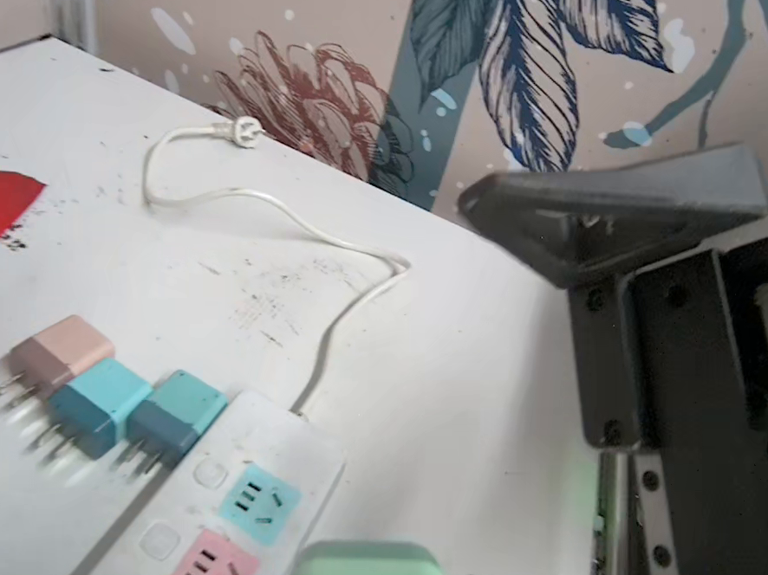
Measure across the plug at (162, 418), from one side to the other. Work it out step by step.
True span ~ 4.0 cm
Opposite edges: (143, 402), (193, 445)
Span in pixels = sqrt((193 - 143)**2 + (445 - 402)**2) = 66 px
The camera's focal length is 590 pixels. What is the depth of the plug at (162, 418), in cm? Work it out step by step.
Distance = focal length * true span / span in pixels = 590 * 4.0 / 66 = 35.8 cm
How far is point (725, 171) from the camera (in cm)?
14.9
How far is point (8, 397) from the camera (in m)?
0.358
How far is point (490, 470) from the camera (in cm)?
41.0
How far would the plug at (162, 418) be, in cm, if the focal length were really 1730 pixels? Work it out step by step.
Distance = focal length * true span / span in pixels = 1730 * 4.0 / 66 = 104.8 cm
